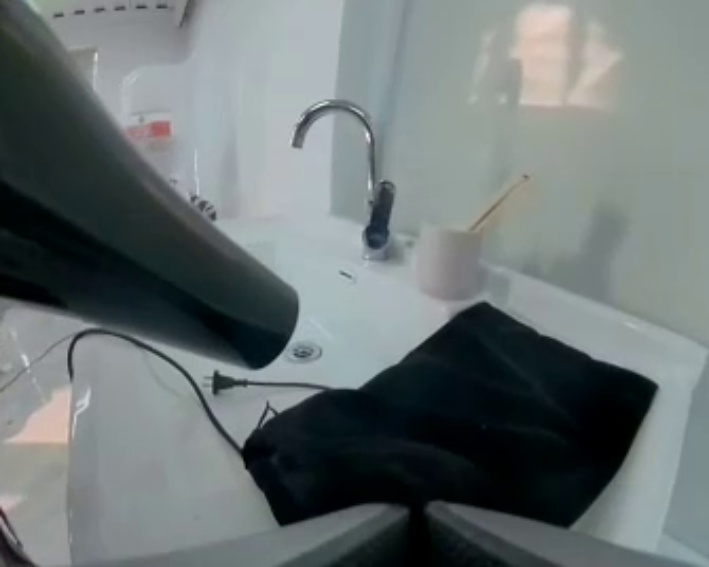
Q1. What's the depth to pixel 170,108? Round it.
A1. 117 centimeters.

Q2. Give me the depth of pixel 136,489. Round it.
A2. 28 centimeters.

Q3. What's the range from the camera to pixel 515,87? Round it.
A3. 49 centimeters.

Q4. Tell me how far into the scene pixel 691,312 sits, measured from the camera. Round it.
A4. 30 centimeters.

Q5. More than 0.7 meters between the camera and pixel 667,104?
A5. No.

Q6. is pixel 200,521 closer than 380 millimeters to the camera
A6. Yes.

